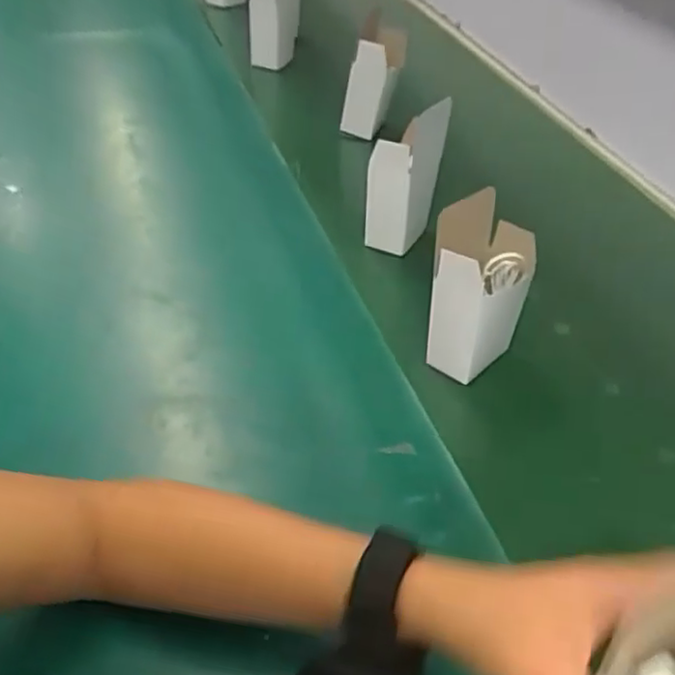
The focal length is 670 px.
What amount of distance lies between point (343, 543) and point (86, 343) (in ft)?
3.26

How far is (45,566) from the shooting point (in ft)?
1.06

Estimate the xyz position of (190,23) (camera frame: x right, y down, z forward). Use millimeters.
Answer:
(-251, -538, 1217)

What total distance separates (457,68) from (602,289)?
468 mm

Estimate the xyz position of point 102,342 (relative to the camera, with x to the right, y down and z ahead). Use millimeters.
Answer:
(-420, 12, 1222)

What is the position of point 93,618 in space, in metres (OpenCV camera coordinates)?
(-0.138, 0.159, 0.374)

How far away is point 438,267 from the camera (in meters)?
0.51

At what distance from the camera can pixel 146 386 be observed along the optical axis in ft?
3.89

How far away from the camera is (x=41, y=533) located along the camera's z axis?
31.8 centimetres

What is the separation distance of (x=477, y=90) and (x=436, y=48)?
18.6 centimetres

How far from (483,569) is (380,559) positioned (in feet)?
0.15

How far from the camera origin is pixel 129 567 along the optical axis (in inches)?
13.12

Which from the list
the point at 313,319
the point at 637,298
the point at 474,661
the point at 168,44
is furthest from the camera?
the point at 168,44

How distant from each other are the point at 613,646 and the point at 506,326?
329 mm

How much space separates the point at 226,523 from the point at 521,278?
1.008ft

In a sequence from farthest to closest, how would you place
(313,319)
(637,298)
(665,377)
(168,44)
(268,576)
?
(168,44), (313,319), (637,298), (665,377), (268,576)

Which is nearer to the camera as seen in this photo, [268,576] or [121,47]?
[268,576]

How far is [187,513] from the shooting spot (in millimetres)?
346

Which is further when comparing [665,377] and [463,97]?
[463,97]

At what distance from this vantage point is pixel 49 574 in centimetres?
32.7

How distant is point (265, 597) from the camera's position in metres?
0.33

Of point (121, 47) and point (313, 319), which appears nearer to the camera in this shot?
point (313, 319)

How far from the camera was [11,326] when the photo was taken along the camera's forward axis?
1.17m
